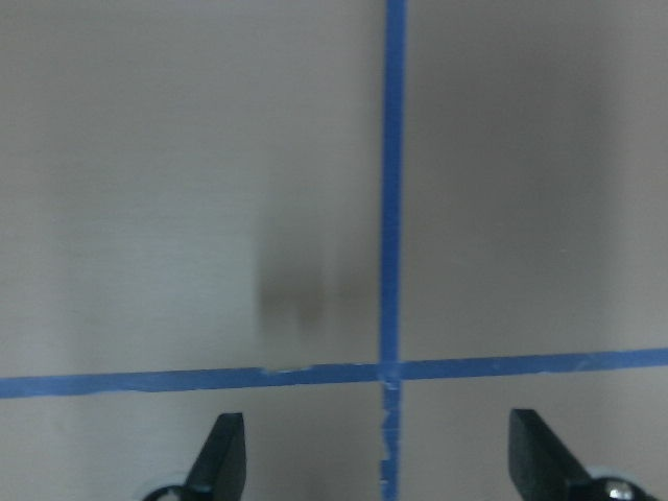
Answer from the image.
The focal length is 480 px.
Question: Let me know the depth of the surface at <639, 348>.
Answer: 10.2 inches

Question: distance from camera to the surface at <232, 310>?
Answer: 9.3 inches

Question: How far back from the lens is the surface at <390, 469>?
Answer: 9.9 inches

